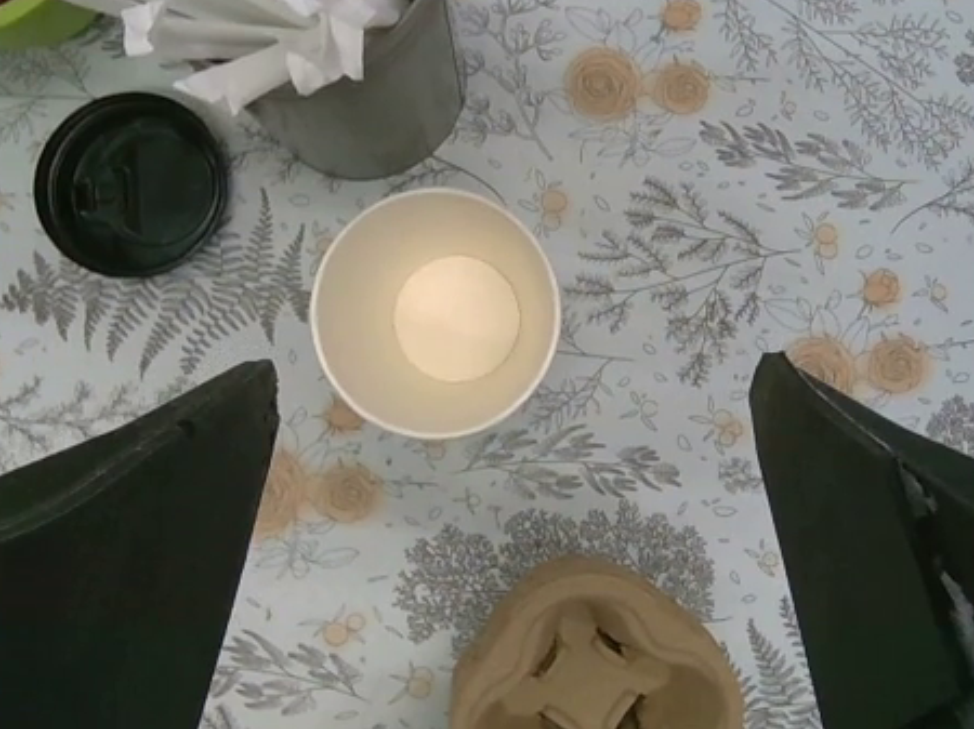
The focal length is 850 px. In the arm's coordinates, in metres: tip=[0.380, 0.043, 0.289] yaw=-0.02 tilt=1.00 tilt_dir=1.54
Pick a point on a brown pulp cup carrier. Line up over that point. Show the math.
Brown pulp cup carrier: pixel (591, 678)
Going straight down, the gripper lands at: (518, 378)
Offset right in the image ≈ 0.032 m
Offset up in the image ≈ -0.131 m
Image right, in the arm's axes = (cos(yaw), sin(yaw)) = (cos(-0.02), sin(-0.02)) = (1.000, -0.020)
Image up, in the arm's axes = (-sin(yaw), cos(yaw)) = (0.020, 1.000)
Move = offset right × image right + offset up × image up = 0.032 × (1.000, -0.020) + (-0.131) × (0.020, 1.000) = (0.029, -0.132) m
New position = tip + move = (0.380, 0.043) + (0.029, -0.132) = (0.409, -0.089) m
Distance to move = √(0.029² + (-0.132)²) = 0.135 m
Lined up before moving (within 0.02 m)? 0.135 ≥ 0.02, so no
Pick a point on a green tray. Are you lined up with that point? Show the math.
Green tray: pixel (33, 18)
Going straight down, the gripper lands at: (518, 378)
Offset right in the image ≈ -0.210 m
Offset up in the image ≈ 0.155 m
Image right, in the arm's axes = (cos(yaw), sin(yaw)) = (cos(-0.02), sin(-0.02)) = (1.000, -0.020)
Image up, in the arm's axes = (-sin(yaw), cos(yaw)) = (0.020, 1.000)
Move = offset right × image right + offset up × image up = -0.210 × (1.000, -0.020) + 0.155 × (0.020, 1.000) = (-0.207, 0.159) m
New position = tip + move = (0.380, 0.043) + (-0.207, 0.159) = (0.173, 0.202) m
Distance to move = √((-0.207)² + 0.159²) = 0.261 m
Lined up (within 0.02 m)? 0.261 ≥ 0.02, so no
